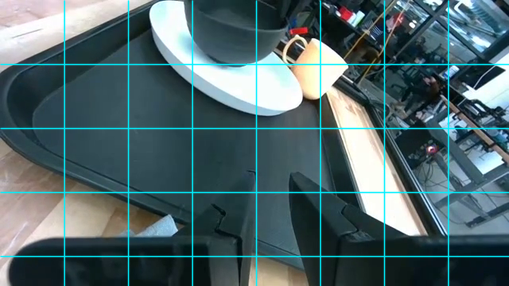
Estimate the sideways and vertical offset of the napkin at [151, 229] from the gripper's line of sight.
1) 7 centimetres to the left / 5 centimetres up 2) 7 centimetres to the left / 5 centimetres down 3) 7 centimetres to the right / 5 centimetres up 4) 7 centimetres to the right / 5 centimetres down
2) 7 centimetres to the left / 5 centimetres down
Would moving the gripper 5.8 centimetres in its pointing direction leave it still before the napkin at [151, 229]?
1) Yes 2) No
2) No
